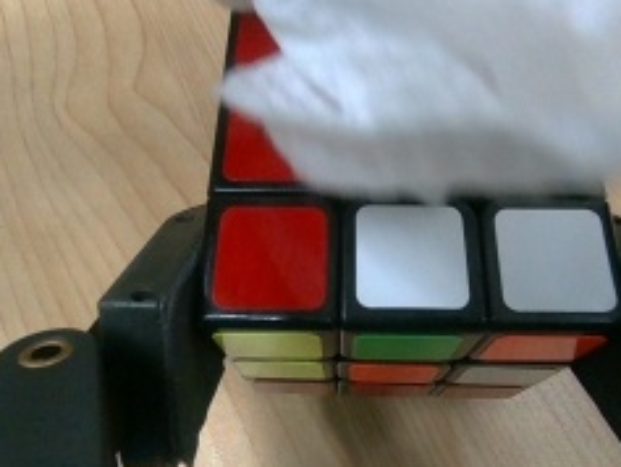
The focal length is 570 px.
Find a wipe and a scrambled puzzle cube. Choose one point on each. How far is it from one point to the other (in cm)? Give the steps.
Wipe: pixel (538, 48), depth ≈ 6.6 cm
Scrambled puzzle cube: pixel (378, 297), depth ≈ 7.2 cm
Difference across the image ≈ 3.5 cm
Depth difference = 7.2 - 6.6 = 0.6 cm
Distance = sqrt(difference across the image^2 + depth difference^2) = sqrt(3.5^2 + 0.6^2) = 3.6 cm
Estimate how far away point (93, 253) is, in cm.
17.2
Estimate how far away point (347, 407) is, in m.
0.15
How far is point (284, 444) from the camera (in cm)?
14.2
